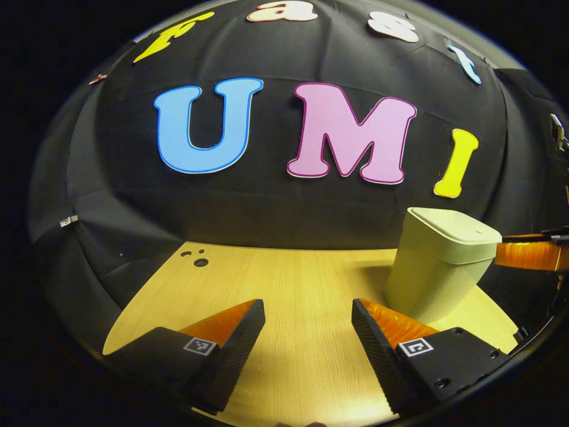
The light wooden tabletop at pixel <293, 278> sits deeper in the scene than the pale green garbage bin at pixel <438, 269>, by 26.9cm.
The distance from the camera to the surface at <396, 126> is 41.7cm.
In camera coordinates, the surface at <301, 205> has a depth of 55.5cm.
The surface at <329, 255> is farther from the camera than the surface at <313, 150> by 16.4cm.
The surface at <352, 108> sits 40.4cm from the camera.
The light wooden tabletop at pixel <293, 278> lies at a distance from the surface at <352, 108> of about 55.9cm.
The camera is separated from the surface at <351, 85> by 37.2cm.
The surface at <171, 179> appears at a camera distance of 50.7cm.
